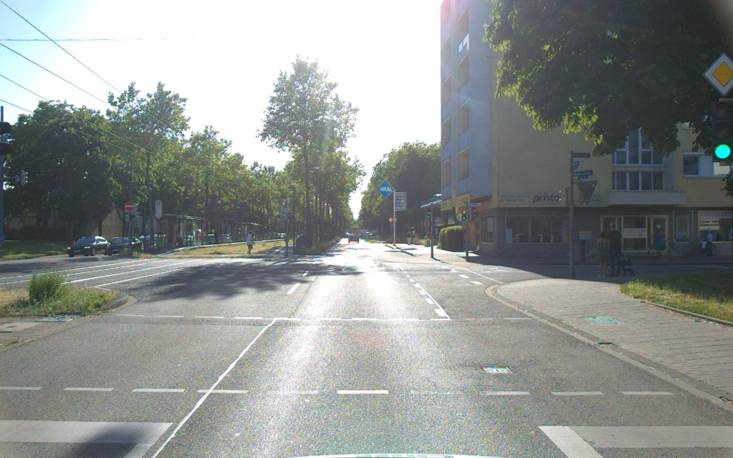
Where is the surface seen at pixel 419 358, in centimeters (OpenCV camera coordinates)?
(58, 158, 767)

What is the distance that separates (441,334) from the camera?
932 cm

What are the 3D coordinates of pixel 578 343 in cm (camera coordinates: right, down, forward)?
(286, 156, 853)

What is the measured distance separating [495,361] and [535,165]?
110 feet

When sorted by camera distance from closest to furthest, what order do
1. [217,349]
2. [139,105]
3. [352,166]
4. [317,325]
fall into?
1. [217,349]
2. [317,325]
3. [139,105]
4. [352,166]

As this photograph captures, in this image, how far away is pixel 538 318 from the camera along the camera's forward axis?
1097 cm

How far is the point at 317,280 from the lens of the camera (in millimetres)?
19305

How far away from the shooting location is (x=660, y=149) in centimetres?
1775

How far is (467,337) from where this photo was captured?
910cm

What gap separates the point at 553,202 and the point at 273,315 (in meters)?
31.1

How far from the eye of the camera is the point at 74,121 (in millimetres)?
72550

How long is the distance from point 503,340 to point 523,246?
3251 cm

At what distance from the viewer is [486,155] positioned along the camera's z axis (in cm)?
4019

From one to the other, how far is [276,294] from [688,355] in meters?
9.71

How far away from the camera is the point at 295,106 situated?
156 feet

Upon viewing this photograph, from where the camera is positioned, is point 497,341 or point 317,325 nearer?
point 497,341

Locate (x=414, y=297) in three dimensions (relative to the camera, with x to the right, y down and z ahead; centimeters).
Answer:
(98, 162, 1442)

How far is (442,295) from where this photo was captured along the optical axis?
48.8 ft

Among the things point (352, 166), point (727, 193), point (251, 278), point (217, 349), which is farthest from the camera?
point (352, 166)

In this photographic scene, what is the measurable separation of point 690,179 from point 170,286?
115 feet

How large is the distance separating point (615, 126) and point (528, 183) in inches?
942

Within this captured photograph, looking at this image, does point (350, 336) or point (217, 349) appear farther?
point (350, 336)

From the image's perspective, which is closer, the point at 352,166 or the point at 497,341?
the point at 497,341
